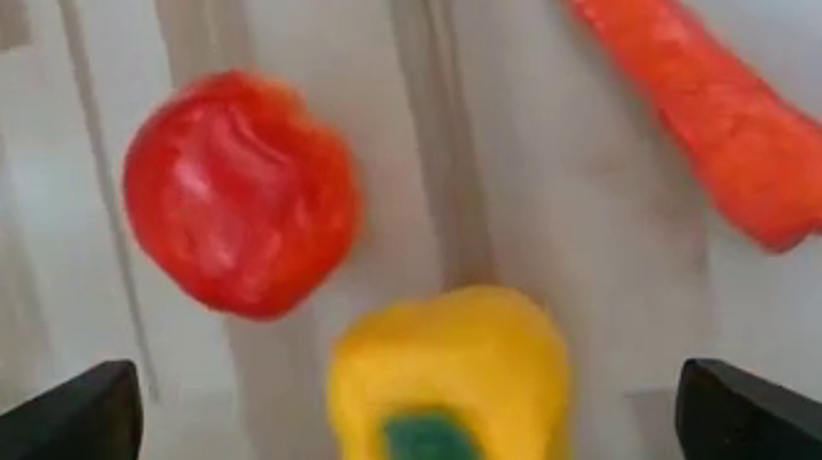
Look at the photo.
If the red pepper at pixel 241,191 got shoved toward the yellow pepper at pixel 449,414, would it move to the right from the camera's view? Yes.
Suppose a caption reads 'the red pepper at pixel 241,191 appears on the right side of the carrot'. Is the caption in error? Yes.
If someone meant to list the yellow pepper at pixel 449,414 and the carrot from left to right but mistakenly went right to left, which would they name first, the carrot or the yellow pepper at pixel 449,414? The carrot.
